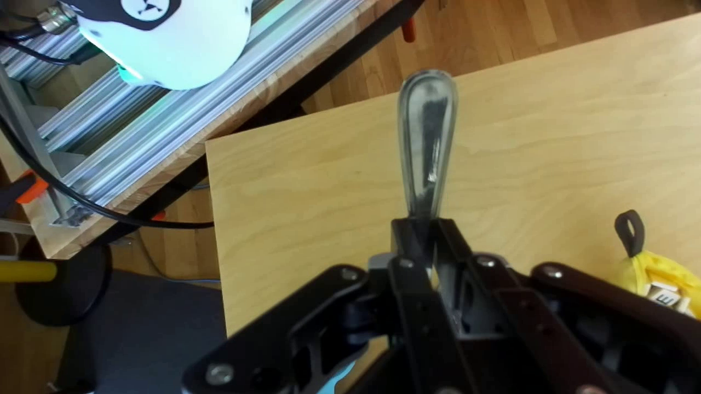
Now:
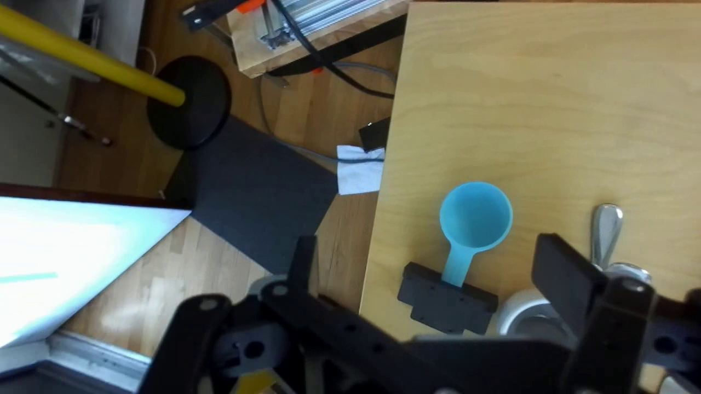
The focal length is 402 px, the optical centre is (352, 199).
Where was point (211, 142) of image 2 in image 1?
[98, 306]
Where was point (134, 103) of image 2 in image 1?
[0, 292]
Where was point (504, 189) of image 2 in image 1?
hidden
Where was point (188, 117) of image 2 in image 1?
[65, 289]
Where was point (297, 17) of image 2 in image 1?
[88, 190]
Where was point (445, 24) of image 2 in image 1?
[244, 153]
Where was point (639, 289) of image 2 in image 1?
on the gripper
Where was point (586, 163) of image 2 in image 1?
hidden
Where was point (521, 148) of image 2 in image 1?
[350, 251]
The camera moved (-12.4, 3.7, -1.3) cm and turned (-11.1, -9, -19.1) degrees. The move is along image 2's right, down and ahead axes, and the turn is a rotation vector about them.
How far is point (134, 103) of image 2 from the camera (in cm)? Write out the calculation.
In image 1: (0, 292)
Lens distortion: small
Corrected for the turn = (0, 292) rotated by (11.1, 9, 19.1) degrees = (100, 112)
Shift in x = 100 - 134 = -34 px
Pixels from centre = 100 - 352 = -252 px
Depth = (focal length · move right - pixels from centre · move ahead) / shift = (402 · (-12.4) - (-252) · (-1.3)) / (-34) = (-4984.8 - 327.6) / (-34) = -5312.4 / (-34) = 156.2 cm
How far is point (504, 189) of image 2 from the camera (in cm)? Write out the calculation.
In image 1: hidden, so can't triangulate
Estimated depth ≈ 43.6 cm
